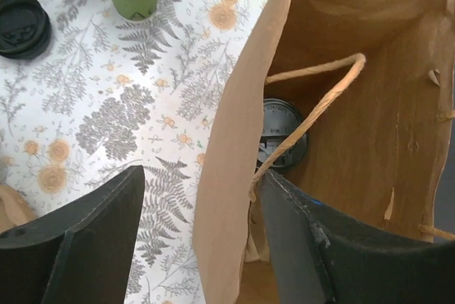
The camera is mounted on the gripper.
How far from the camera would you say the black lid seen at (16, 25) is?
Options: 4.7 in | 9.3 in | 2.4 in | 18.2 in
18.2 in
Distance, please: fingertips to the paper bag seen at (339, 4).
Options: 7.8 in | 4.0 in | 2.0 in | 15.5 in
7.8 in
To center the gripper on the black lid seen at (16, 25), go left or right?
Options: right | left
left
